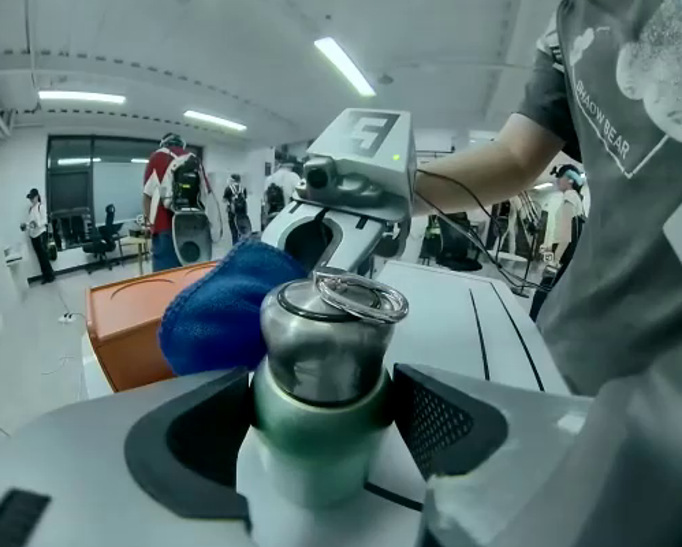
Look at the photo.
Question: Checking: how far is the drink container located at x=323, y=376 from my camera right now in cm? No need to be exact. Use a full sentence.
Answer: From the lens, the drink container located at x=323, y=376 is about 6 centimeters away.

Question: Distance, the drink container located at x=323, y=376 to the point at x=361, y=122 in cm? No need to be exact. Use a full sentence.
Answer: The estimated distance from the point at x=361, y=122 to the drink container located at x=323, y=376 is 19 centimeters.

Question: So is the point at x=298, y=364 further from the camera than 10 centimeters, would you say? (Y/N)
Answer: N

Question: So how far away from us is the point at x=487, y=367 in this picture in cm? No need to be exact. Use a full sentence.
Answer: The point at x=487, y=367 has a depth from the camera of 23 centimeters.

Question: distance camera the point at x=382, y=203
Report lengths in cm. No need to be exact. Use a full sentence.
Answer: Looking through the camera, the point at x=382, y=203 is about 16 centimeters away.

